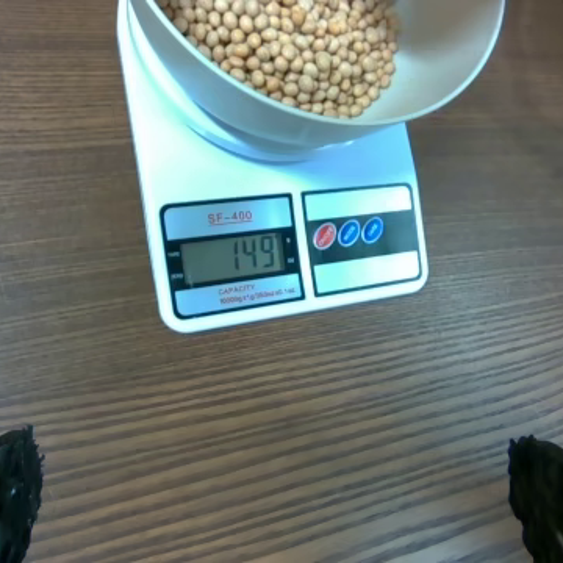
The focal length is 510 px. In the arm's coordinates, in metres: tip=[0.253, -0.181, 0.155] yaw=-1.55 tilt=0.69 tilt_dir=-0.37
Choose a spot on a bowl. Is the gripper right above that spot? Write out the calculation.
Bowl: at (451, 28)
Going straight down, the gripper lands at: (183, 404)
Gap right in the picture ≈ 0.109 m
Gap up in the picture ≈ 0.178 m
Picture right, in the arm's axes = (cos(yaw), sin(yaw)) = (cos(-1.55), sin(-1.55)) = (0.021, -1.000)
Picture up, in the arm's axes = (-sin(yaw), cos(yaw)) = (1.000, 0.021)
Move = gap right × picture right + gap up × picture up = 0.109 × (0.021, -1.000) + 0.178 × (1.000, 0.021) = (0.180, -0.105) m
Goal = tip + move = (0.253, -0.181) + (0.180, -0.105) = (0.433, -0.286) m
Distance to move = √(0.180² + (-0.105)²) = 0.208 m
Lined up (within 0.02 m)? 0.208 ≥ 0.02, so no
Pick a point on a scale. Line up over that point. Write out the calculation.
Scale: at (288, 235)
Going straight down, the gripper lands at: (183, 404)
Gap right in the picture ≈ 0.048 m
Gap up in the picture ≈ 0.086 m
Picture right, in the arm's axes = (cos(yaw), sin(yaw)) = (cos(-1.55), sin(-1.55)) = (0.021, -1.000)
Picture up, in the arm's axes = (-sin(yaw), cos(yaw)) = (1.000, 0.021)
Move = gap right × picture right + gap up × picture up = 0.048 × (0.021, -1.000) + 0.086 × (1.000, 0.021) = (0.087, -0.046) m
Goal = tip + move = (0.253, -0.181) + (0.087, -0.046) = (0.340, -0.227) m
Distance to move = √(0.087² + (-0.046)²) = 0.098 m
Lined up already (within 0.02 m)? 0.098 ≥ 0.02, so no
